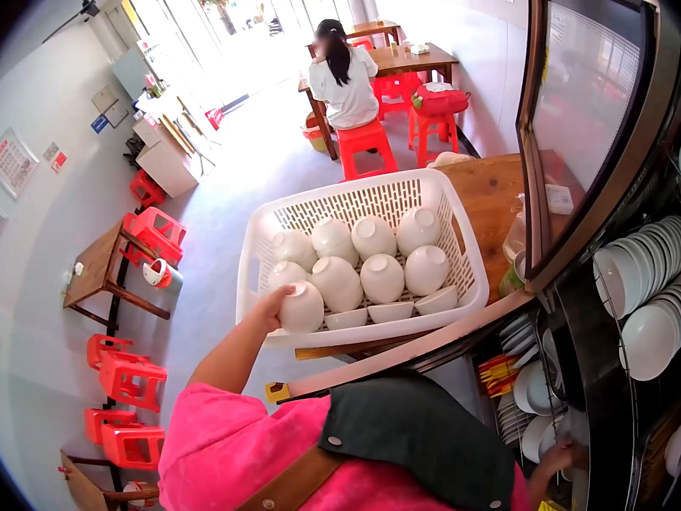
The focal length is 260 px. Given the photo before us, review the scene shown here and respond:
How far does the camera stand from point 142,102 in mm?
1893

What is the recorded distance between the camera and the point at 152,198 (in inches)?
110.70

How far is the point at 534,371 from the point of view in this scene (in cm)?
54.8

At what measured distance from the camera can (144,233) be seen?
185.3 centimetres

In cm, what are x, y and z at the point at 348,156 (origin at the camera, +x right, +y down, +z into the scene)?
(5.0, -64.8, 163.8)

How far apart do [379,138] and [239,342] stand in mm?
1570

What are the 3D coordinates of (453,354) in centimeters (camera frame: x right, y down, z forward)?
(48.9, 42.9, 100.8)

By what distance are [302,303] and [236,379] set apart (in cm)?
22.3

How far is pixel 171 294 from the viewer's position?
6.464 feet

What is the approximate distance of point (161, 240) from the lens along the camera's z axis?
201.6 cm

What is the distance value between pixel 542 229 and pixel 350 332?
0.469 metres

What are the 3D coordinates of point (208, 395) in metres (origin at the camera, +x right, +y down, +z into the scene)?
(-0.189, 0.196, 0.297)

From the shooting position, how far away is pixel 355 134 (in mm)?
1577

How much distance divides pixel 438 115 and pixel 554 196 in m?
1.062

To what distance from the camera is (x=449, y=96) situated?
1330mm

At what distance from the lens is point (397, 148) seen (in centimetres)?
239.6

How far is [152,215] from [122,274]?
4.198 feet
